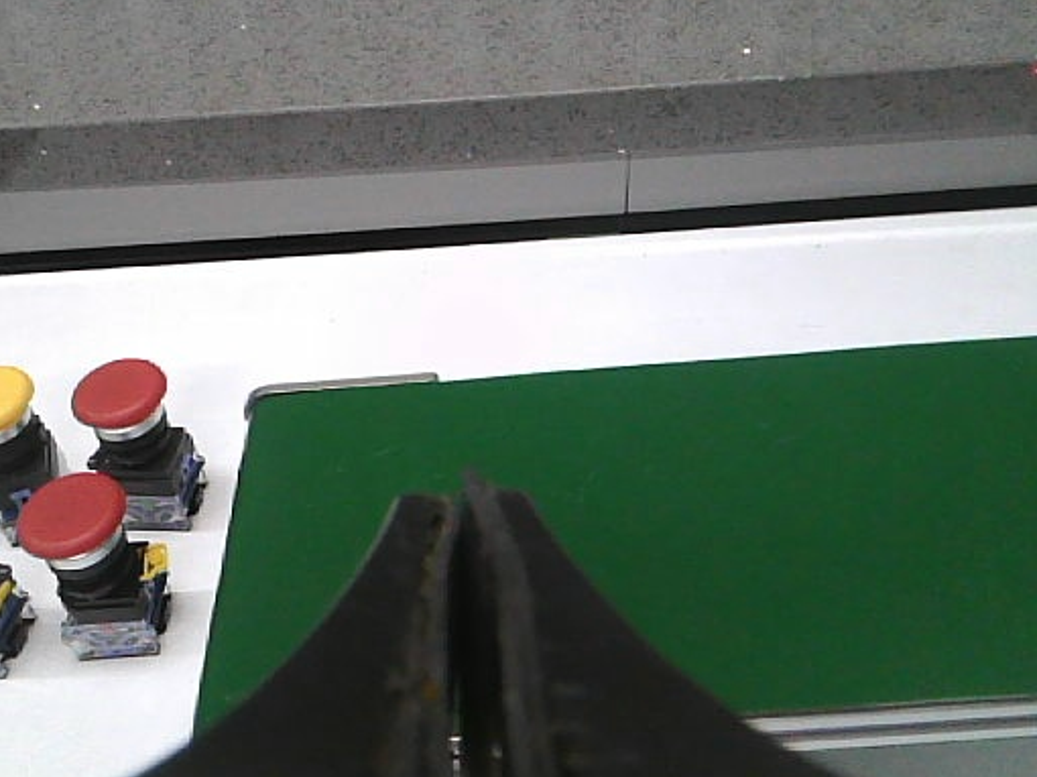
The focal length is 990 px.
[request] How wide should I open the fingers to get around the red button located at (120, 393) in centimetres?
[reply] Roughly 3.7 centimetres.
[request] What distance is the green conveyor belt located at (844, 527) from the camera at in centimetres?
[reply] Roughly 33.6 centimetres.
